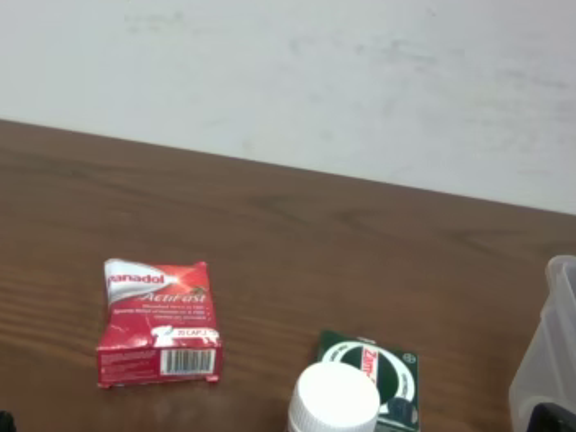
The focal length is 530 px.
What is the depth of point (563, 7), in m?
0.49
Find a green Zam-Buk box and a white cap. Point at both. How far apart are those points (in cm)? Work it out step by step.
Green Zam-Buk box: at (388, 365), depth ≈ 31.7 cm
White cap: at (333, 411), depth ≈ 17.4 cm
Offset across the image ≈ 5.5 cm
Depth offset = 31.7 − 17.4 = 14.3 cm
Distance = √(offset across the image² + depth offset²) = √(5.5² + 14.3²) = 15.3 cm
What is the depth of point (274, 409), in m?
0.31
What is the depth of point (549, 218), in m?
0.60
